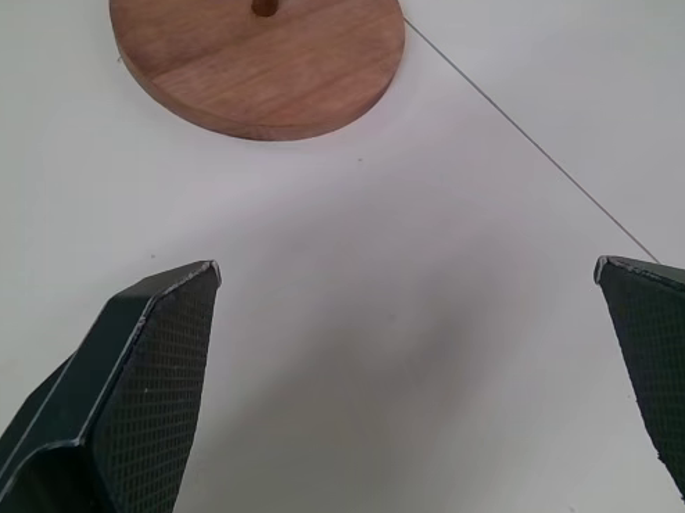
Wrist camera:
Question: Is the separation between point (x=316, y=375) and the camera under 3.2 inches? Reply YES or NO.
Answer: NO

Question: What's the distance between point (x=316, y=375) and point (x=368, y=35) in inches? Number only.
Answer: 6.3

Question: Estimate depth: point (x=368, y=35). (in inches) Number only.
Answer: 10.0

Question: If you measured from the camera, would point (x=275, y=151) or point (x=621, y=325) be closer?
Answer: point (x=621, y=325)

